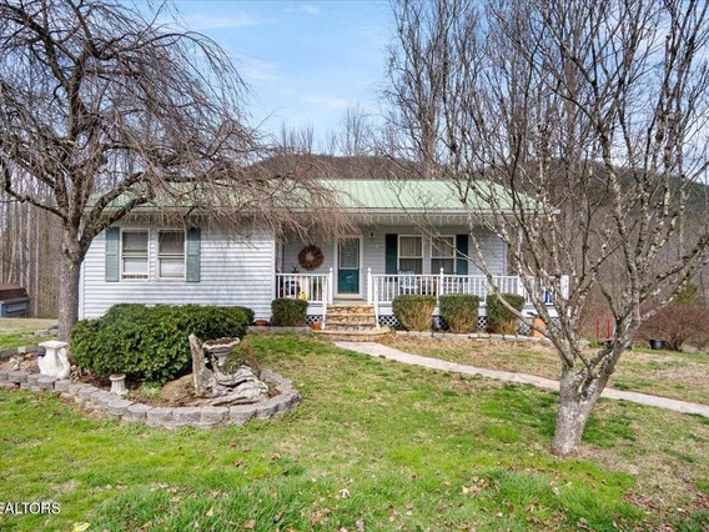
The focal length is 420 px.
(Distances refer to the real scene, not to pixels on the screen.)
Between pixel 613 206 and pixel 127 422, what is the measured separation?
17.0ft

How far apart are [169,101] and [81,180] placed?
4.81 feet

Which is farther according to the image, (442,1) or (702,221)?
(442,1)

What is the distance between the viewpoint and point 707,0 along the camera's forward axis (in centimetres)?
306

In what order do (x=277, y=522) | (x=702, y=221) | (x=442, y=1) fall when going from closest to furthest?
(x=277, y=522) → (x=702, y=221) → (x=442, y=1)

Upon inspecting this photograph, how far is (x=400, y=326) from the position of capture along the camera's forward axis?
10.9 m

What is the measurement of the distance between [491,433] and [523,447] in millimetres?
377

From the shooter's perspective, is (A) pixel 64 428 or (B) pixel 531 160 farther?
(B) pixel 531 160

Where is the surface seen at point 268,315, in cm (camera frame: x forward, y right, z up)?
(1087, -225, -129)

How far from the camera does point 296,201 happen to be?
19.7 ft

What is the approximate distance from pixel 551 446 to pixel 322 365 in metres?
3.93

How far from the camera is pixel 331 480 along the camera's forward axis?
3272 millimetres

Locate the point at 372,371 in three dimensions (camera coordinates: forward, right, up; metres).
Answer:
(6.88, 0.29, -1.74)

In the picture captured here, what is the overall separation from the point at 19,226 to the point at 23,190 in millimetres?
20514

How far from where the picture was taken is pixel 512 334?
10.2 m

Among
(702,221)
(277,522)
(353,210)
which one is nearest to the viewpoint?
(277,522)

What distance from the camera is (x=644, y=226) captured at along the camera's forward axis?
10.6 feet

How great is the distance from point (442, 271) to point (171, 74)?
7.81 meters

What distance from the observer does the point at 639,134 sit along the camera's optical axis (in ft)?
12.7

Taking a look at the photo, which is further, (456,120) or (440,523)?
(456,120)

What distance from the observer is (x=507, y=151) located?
5502 millimetres

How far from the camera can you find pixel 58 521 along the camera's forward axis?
261 centimetres

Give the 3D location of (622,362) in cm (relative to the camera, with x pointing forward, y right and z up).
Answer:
(874, 554, -200)
